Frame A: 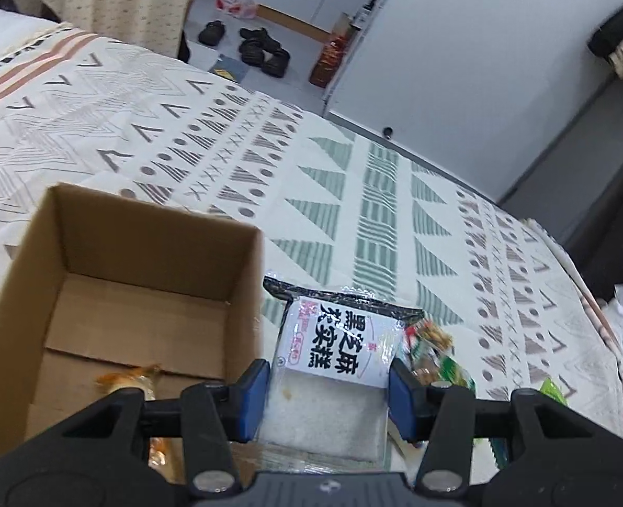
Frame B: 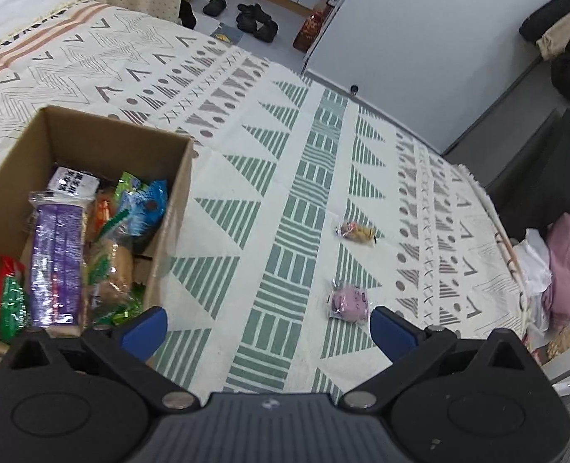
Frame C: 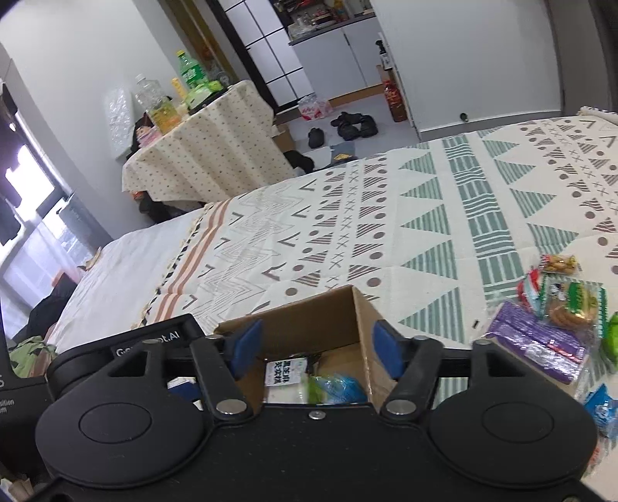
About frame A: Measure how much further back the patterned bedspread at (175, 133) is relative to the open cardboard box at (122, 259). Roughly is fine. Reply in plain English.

About 8 in further away.

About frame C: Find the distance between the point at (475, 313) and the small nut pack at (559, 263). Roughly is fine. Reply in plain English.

Around 5 in, point to point.

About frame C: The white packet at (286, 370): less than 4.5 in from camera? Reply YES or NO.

NO

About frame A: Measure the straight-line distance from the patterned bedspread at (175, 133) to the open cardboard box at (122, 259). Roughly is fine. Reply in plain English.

~11 in

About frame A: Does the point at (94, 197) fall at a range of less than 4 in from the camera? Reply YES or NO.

NO

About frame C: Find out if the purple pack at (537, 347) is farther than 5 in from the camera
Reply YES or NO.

YES

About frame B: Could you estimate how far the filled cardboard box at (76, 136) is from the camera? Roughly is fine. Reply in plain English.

Looks like 9 in.

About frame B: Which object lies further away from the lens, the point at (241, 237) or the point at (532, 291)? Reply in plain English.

That's the point at (532, 291).

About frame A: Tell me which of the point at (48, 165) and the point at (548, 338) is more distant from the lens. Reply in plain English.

Farther: the point at (548, 338)

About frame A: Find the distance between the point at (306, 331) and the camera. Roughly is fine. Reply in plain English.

It's 6 in away.

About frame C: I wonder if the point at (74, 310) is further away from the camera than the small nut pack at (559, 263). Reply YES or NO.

YES

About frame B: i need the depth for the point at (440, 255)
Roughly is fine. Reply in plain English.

About 19 in.

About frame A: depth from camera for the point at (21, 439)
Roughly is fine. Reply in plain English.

Somewhere near 7 in.

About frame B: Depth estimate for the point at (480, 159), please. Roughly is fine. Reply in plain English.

52 in, roughly.

